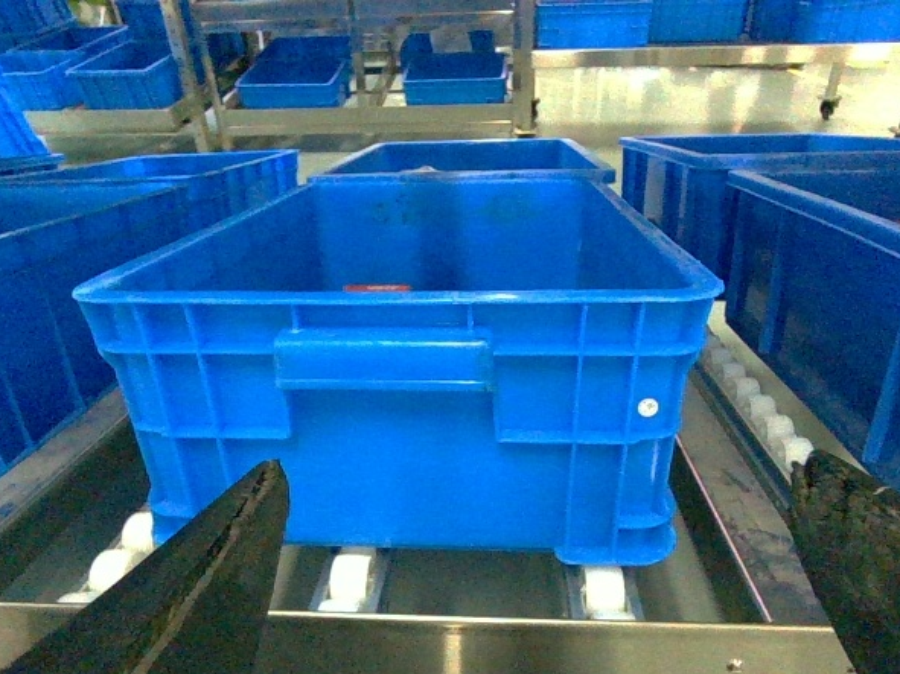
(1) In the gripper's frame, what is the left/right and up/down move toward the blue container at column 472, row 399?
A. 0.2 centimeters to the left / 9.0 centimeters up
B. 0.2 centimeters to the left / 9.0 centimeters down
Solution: B
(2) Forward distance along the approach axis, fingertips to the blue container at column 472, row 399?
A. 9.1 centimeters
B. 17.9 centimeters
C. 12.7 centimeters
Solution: B
